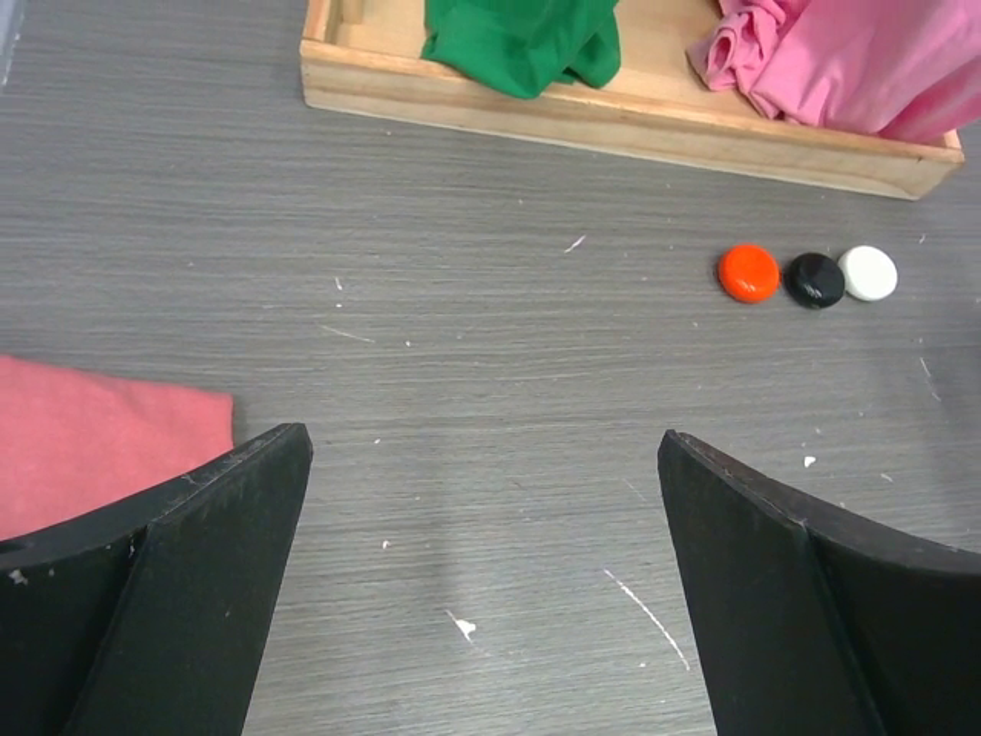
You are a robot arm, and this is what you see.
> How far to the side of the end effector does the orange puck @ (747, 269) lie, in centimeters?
20.5 cm right
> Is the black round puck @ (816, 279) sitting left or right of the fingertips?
Right
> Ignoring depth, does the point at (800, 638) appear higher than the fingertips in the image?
No
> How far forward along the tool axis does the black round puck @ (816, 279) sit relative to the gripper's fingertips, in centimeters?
28.4 cm
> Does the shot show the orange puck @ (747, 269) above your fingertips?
Yes
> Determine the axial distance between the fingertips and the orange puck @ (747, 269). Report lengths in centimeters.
28.3 cm
